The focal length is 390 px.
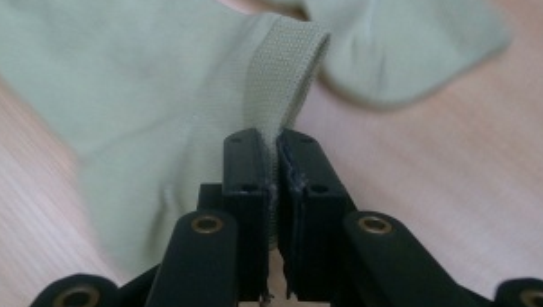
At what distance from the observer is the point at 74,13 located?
142 millimetres

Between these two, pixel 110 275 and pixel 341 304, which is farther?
pixel 110 275

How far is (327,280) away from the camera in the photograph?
78 millimetres

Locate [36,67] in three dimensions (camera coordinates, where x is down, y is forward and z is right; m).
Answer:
(-0.032, 0.136, -0.087)

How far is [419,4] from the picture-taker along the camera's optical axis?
0.549ft

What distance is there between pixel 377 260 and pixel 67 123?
0.365 feet

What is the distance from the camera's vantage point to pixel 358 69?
155mm

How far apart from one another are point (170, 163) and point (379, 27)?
104 millimetres

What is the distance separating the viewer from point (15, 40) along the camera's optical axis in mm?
142

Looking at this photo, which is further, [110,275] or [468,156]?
[468,156]

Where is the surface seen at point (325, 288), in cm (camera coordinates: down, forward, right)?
(2.6, 7.9, 1.0)

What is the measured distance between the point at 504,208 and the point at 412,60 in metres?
0.062

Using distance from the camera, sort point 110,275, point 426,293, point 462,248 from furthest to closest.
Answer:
1. point 462,248
2. point 110,275
3. point 426,293

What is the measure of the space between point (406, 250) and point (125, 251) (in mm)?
75

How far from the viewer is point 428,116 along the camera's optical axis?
0.494 feet

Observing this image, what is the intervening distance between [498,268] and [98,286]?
0.126m

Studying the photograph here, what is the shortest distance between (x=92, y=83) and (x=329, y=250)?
101mm

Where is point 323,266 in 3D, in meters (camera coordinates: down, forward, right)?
(0.022, 0.078, 0.010)

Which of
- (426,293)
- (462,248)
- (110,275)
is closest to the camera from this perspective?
(426,293)

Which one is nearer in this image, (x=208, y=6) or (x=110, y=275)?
(x=110, y=275)

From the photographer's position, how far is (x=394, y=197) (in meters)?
0.140

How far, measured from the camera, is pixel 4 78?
0.140m

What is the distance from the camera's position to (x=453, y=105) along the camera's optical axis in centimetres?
15.3
